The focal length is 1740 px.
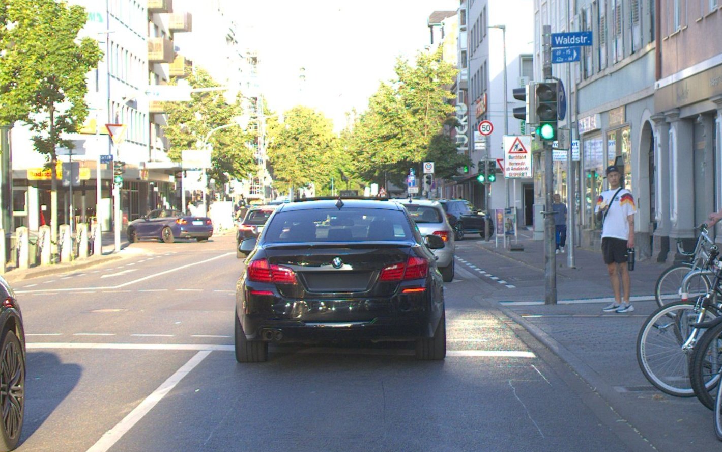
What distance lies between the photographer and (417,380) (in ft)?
46.5

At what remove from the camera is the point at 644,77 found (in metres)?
42.8

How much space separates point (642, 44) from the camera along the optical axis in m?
43.6

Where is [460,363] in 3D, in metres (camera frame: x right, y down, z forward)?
(0.88, 1.21, 15.51)

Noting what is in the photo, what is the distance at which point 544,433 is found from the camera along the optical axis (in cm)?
1107

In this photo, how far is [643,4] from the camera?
43.6m

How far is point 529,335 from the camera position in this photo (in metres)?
18.7

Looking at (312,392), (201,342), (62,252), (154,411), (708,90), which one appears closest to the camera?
(154,411)

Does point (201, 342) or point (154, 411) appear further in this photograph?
point (201, 342)

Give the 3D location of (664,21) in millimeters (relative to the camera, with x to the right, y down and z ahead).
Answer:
(7091, -4739, 40564)

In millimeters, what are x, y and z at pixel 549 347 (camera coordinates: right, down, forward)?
(1864, 1188, 17180)

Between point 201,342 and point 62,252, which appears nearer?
point 201,342

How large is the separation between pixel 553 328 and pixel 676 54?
19.8 m

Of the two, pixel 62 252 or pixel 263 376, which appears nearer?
pixel 263 376

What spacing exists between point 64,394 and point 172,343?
14.3 ft

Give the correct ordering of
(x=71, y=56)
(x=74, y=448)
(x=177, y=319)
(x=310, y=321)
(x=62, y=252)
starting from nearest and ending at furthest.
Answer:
(x=74, y=448) → (x=310, y=321) → (x=177, y=319) → (x=62, y=252) → (x=71, y=56)

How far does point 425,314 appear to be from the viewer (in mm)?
14506

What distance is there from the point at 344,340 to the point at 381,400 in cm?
167

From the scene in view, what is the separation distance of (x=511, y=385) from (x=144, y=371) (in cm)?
341

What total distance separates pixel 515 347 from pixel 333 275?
10.3 feet

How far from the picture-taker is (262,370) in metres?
15.3

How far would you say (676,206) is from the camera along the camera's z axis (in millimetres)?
37690

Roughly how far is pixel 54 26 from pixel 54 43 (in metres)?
0.57
